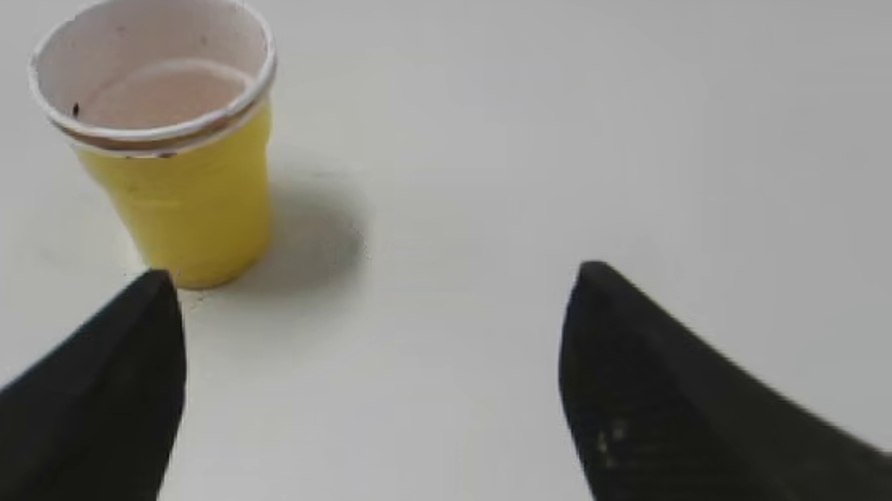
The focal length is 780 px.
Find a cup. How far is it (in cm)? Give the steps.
Location: (155, 78)
Opposite edges: (109, 0), (269, 235)
Span in pixels = sqrt((269 - 109)^2 + (235 - 0)^2) = 284 px
Real span: about 9.4 cm
Depth = focal length * real span / span in pixels = 780 * 9.4 / 284 = 25.8 cm
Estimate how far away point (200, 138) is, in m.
0.216
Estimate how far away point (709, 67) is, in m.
0.349
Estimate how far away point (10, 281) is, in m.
0.278
